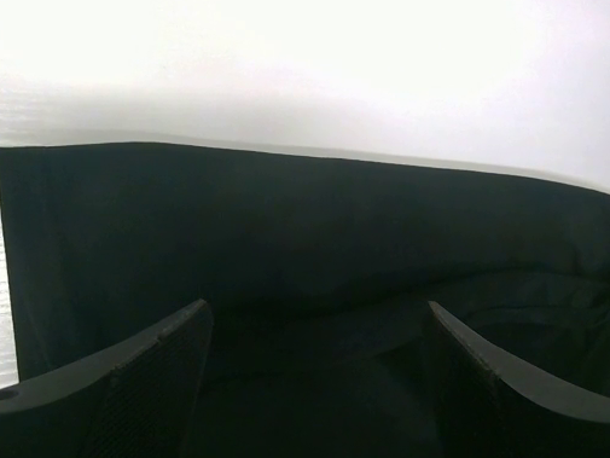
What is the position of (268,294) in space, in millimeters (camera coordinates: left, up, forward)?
(19, -34, 247)

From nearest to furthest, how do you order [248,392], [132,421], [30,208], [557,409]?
[557,409]
[132,421]
[30,208]
[248,392]

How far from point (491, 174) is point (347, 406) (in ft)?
0.577

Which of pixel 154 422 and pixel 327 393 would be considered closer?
pixel 154 422

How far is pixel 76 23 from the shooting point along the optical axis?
21.8 centimetres

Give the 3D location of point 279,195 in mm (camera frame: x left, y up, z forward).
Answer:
(13, 17, 249)

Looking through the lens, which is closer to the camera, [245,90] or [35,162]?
[35,162]

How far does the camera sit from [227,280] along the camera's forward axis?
9.40 inches

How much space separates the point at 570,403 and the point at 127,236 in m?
0.191

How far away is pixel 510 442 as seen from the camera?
76 millimetres

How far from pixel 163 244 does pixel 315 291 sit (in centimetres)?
8.4

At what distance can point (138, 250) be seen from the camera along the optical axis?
0.219 meters

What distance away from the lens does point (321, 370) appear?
0.865 ft

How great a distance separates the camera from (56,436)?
0.233 feet

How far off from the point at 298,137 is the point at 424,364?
0.159 meters

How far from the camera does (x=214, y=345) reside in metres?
0.236

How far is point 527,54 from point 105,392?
345mm

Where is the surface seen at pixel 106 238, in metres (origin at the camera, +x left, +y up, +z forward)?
(0.087, -0.005, 0.213)

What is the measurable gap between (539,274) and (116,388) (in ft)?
1.001

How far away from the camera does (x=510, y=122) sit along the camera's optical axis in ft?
1.062

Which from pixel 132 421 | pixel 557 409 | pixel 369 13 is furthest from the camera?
pixel 369 13

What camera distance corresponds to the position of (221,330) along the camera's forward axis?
237 millimetres

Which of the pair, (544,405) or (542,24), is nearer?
(544,405)
